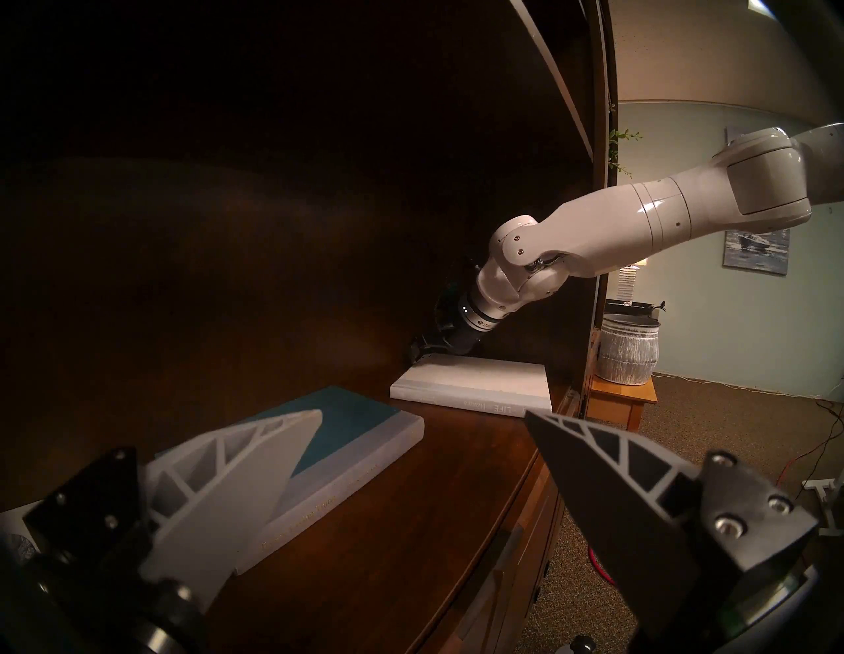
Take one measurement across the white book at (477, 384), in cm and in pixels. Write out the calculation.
Real span ≈ 23.7 cm
Edge pixels: (401, 376), (549, 392)
Apparent span = √((549 − 401)² + (392 − 376)²) = 149 px
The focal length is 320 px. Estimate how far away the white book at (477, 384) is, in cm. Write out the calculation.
Distance from the camera = focal length × real span / apparent span = 320 × 23.7 / 149 = 50.9 cm
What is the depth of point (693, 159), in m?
2.365
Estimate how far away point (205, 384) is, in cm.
31.5
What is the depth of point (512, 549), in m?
0.253
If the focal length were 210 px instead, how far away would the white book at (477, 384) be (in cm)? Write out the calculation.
Distance from the camera = focal length × real span / apparent span = 210 × 23.7 / 149 = 33.4 cm
